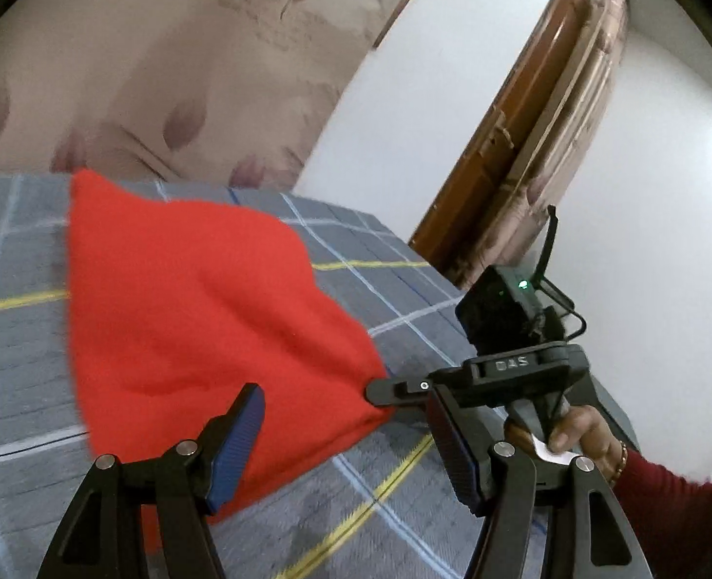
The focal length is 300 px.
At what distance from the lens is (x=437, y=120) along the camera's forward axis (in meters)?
0.628

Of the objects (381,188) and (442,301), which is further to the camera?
(381,188)

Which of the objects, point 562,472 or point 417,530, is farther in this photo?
point 417,530

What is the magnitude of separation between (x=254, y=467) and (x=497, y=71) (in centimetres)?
99.5

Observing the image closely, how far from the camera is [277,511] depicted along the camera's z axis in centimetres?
11.9

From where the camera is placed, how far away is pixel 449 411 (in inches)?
3.65

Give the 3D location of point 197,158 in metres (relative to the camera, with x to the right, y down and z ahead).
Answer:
(-0.218, -0.187, 0.345)

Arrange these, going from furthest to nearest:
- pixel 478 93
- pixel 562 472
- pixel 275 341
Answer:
pixel 478 93
pixel 275 341
pixel 562 472

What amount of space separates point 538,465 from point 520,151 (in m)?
1.282

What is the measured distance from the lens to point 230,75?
0.283m

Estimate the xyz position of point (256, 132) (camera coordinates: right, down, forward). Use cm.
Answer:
(-14.5, -23.5, 38.2)

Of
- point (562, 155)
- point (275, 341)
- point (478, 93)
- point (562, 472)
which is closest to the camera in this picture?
point (562, 472)

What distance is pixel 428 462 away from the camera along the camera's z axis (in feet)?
0.646

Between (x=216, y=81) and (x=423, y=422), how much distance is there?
0.442 meters

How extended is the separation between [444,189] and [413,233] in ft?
0.571

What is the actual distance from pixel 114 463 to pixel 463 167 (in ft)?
3.279

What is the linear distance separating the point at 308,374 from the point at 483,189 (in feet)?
3.690

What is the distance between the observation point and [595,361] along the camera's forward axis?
123.0cm

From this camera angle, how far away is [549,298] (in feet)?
4.072

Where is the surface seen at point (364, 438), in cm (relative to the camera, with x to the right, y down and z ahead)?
(0.7, 10.3, 19.0)

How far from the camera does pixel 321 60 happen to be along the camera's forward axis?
35.2 centimetres

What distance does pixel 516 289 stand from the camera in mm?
219

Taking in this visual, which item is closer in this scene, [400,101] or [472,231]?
[400,101]
